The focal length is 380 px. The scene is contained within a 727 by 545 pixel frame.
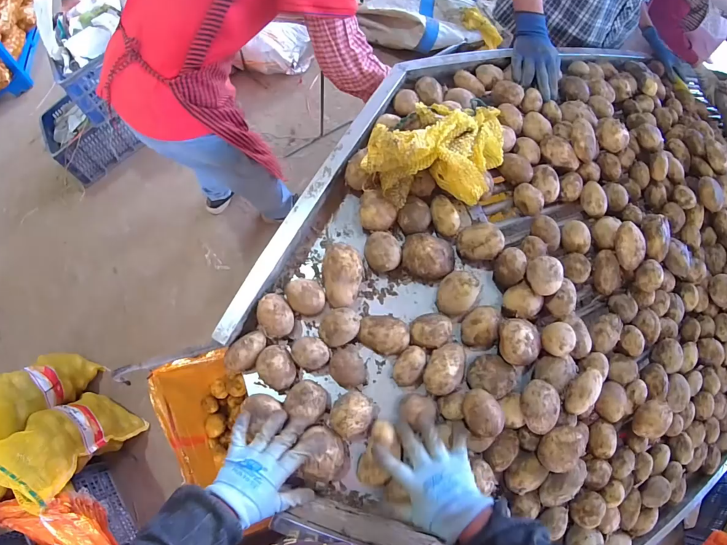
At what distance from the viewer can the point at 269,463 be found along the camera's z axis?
1.308ft

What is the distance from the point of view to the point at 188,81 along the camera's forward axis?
55.6 centimetres

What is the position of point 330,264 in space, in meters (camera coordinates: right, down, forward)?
(-0.045, -0.011, 0.516)

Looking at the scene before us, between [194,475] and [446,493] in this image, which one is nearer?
[446,493]

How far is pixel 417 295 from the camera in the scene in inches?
22.29

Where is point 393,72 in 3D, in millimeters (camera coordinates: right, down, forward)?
(67, -360, 613)

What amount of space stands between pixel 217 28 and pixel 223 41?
4.3cm

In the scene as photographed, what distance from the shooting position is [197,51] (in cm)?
51.0

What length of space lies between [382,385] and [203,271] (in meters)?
0.97

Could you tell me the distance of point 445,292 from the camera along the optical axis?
520 mm

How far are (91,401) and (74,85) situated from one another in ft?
3.60

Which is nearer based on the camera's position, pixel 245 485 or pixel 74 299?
pixel 245 485

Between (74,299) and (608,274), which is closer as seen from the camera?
(608,274)

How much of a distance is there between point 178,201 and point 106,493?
3.806 ft

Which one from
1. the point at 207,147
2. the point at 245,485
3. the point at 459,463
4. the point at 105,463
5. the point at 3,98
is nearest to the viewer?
the point at 245,485

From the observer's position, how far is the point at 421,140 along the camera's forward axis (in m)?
0.49

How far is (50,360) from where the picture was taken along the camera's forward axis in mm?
950

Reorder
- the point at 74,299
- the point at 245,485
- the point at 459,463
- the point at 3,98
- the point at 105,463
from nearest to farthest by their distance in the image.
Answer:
the point at 245,485 < the point at 459,463 < the point at 105,463 < the point at 74,299 < the point at 3,98

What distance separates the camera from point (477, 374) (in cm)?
49.6

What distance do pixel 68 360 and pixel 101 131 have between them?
906mm

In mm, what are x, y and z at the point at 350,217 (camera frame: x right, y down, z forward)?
(-20, -87, 589)

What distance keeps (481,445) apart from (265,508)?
295 mm

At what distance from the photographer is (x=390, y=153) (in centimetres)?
49.2
